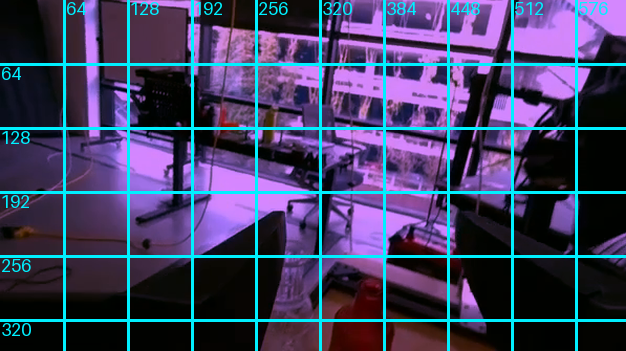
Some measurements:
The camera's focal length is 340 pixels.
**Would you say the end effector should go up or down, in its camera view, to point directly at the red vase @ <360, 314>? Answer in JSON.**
{"answer": "down"}

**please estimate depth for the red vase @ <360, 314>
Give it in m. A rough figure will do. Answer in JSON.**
{"answer_m": 0.32}

